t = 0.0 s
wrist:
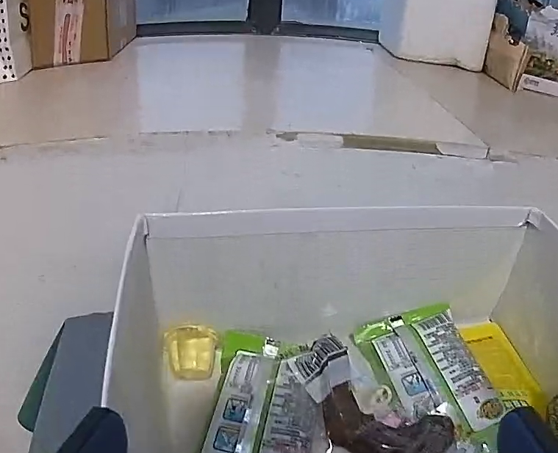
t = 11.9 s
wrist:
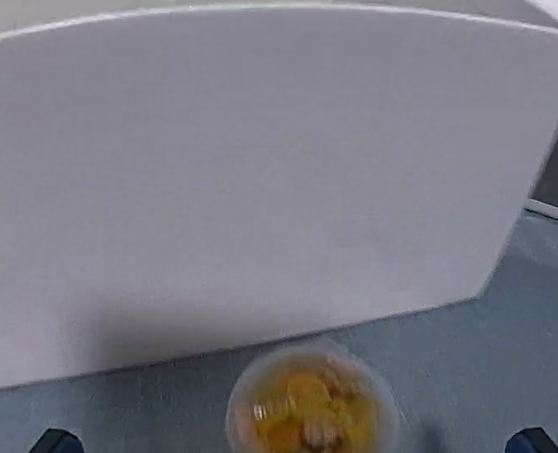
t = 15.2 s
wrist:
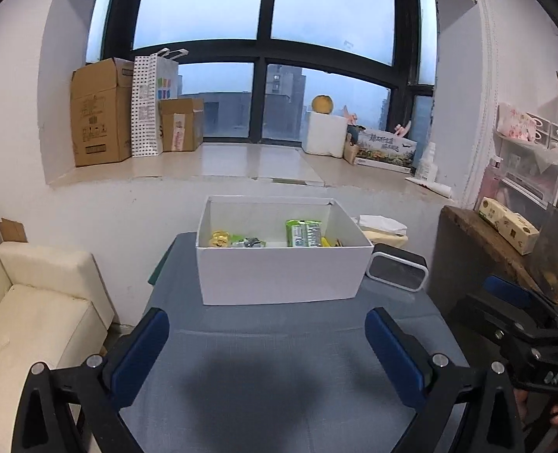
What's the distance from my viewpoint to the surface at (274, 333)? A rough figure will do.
Its depth is about 34 centimetres.
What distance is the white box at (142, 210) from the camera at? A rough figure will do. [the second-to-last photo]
Depth: 12 centimetres.
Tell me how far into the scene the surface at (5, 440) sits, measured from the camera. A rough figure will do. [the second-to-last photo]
Estimated at 14 centimetres.
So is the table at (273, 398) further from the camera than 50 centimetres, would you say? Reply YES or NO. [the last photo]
NO
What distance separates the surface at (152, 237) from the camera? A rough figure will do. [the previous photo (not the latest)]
Estimated at 13 centimetres.
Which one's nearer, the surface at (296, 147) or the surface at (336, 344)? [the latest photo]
The surface at (336, 344) is closer to the camera.
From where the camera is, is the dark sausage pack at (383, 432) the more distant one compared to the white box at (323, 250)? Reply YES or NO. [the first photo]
NO
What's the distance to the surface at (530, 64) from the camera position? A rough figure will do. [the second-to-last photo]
Maybe 12 centimetres.
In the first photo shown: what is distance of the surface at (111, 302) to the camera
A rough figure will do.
The camera is 42 centimetres from the surface at (111, 302).
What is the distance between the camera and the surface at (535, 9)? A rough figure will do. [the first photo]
Roughly 57 centimetres.
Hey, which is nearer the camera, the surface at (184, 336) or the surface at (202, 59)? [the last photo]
Going with the surface at (184, 336).
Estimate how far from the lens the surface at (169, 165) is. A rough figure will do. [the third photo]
The surface at (169, 165) sits about 66 centimetres away.
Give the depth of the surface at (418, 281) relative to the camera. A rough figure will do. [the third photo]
44 centimetres, roughly.
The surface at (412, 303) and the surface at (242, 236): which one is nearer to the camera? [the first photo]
The surface at (242, 236), by the look of it.
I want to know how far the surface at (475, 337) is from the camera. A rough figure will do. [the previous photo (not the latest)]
19 centimetres or so.
